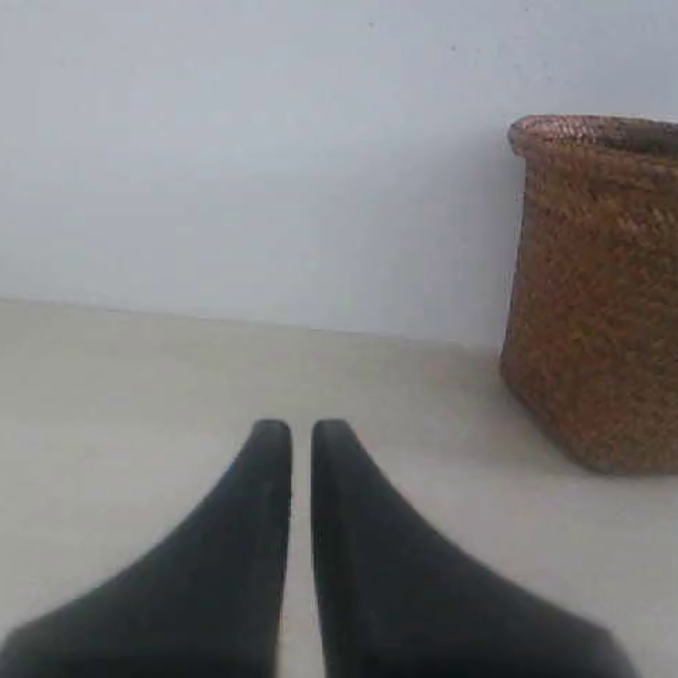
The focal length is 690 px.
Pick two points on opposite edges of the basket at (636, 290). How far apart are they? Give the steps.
Actual size ~ 28.6 cm
Edges: (631, 119), (631, 473)
Size in the image = 473 - 119 = 354 px
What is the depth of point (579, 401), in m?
0.50
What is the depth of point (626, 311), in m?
0.45
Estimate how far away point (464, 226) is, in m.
0.63
